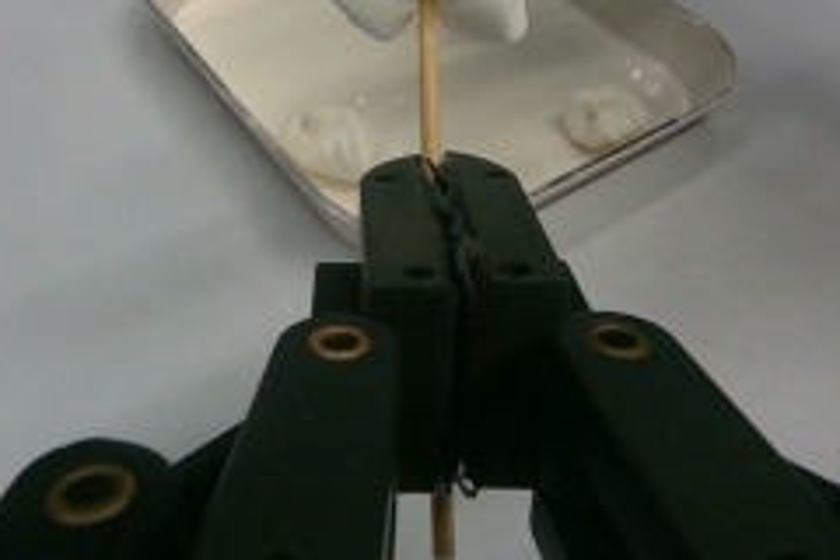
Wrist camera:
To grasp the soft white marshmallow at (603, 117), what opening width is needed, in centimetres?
2.2 cm
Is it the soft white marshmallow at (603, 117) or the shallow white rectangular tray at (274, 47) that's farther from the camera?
The shallow white rectangular tray
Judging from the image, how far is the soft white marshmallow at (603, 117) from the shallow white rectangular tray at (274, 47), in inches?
4.2 in
